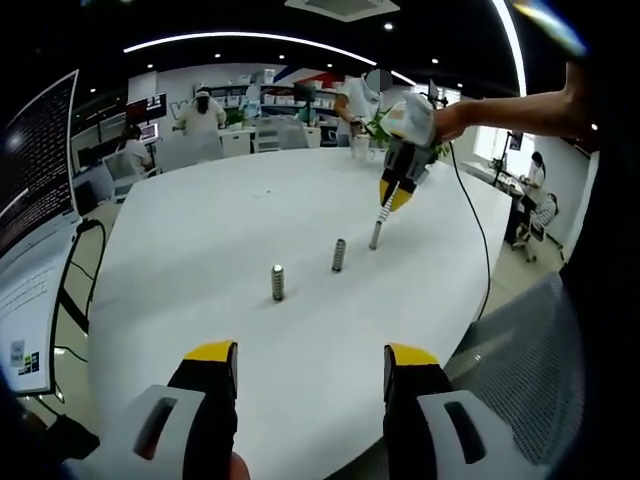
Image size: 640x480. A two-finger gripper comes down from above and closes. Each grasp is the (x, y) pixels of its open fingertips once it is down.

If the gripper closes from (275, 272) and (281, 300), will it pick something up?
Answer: Yes

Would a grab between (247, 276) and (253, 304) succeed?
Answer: No

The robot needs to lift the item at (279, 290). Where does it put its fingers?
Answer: [[270, 274], [288, 296]]

